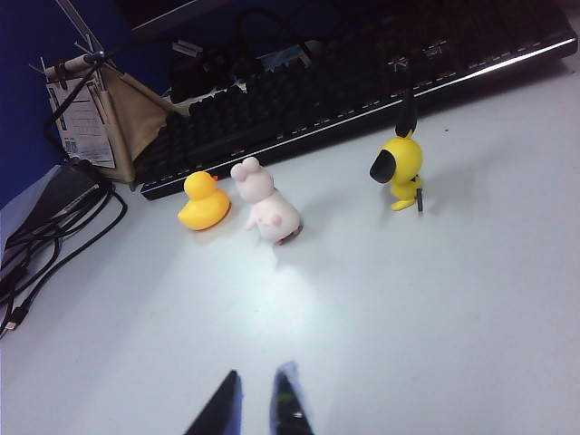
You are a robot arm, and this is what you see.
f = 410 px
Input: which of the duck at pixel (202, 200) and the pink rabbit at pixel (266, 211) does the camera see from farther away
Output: duck
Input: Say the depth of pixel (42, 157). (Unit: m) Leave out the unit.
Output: 0.565
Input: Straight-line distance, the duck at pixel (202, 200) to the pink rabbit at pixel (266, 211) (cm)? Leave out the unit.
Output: 9.4
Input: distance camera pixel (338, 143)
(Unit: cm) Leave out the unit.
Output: 40.0
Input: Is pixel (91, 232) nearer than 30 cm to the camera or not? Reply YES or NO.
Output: NO
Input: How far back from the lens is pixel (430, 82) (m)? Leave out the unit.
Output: 0.351
